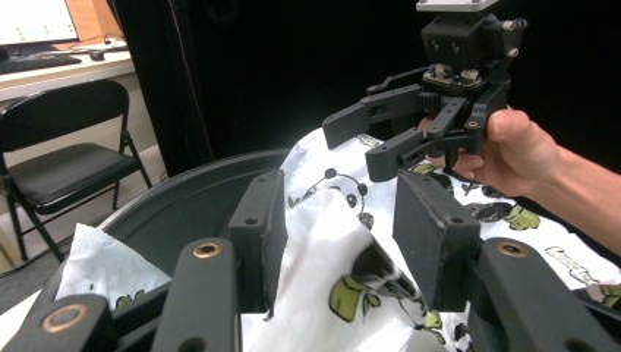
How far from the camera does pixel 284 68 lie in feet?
4.686

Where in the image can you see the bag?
(330,292)

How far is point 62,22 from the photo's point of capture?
1.520m

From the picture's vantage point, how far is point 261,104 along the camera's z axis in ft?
5.188

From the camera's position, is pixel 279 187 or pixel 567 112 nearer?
pixel 279 187

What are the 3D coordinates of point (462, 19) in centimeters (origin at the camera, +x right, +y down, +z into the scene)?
(11.3, -11.5, 23.3)

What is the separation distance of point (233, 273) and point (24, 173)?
1.567 m

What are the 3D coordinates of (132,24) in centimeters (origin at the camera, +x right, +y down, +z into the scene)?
(-71.2, -60.6, 126.1)

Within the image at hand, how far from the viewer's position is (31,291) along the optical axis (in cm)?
124.6

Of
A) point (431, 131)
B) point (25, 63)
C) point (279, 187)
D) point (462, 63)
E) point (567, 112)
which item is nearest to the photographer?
point (279, 187)

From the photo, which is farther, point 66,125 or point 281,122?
point 281,122

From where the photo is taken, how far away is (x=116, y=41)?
1.931m

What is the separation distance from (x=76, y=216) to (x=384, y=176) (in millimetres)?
1847

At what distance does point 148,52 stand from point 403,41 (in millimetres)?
1046

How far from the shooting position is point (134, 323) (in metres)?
0.065

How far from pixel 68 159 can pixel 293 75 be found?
1.017m

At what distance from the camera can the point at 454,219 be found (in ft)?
0.245

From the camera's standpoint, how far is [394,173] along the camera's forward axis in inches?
7.89
